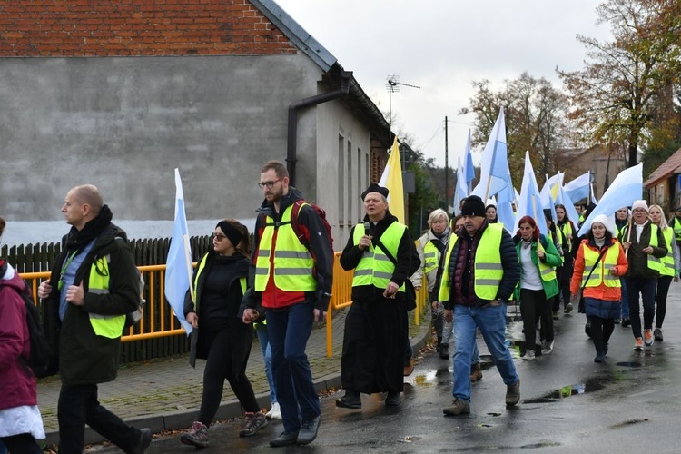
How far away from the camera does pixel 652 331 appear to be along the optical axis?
14.4 metres

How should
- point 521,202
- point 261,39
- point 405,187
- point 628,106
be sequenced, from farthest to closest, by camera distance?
point 628,106 → point 405,187 → point 261,39 → point 521,202

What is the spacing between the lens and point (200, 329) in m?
8.09

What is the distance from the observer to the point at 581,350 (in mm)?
13258

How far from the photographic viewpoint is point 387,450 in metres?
7.27

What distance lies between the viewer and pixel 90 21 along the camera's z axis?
18.4m

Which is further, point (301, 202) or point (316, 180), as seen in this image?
point (316, 180)

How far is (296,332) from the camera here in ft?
25.1

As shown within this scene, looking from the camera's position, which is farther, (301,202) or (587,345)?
(587,345)

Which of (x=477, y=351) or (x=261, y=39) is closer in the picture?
(x=477, y=351)

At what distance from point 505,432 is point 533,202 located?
20.1 ft

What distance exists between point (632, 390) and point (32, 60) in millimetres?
12399

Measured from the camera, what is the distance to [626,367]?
1149 cm

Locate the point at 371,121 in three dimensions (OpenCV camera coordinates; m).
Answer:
(0.73, -2.47, 26.06)

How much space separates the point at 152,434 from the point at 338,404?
1.67 metres

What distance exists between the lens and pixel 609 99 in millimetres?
53812

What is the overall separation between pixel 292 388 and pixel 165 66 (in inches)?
456

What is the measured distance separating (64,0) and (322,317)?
12.4 metres

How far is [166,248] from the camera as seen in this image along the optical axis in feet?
40.8

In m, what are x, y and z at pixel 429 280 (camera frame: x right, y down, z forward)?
(1.00, 0.59, 12.47)

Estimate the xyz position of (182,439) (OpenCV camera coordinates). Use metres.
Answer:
(-1.08, 1.47, 7.70)

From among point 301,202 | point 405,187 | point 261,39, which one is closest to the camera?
point 301,202

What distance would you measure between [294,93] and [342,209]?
576 centimetres
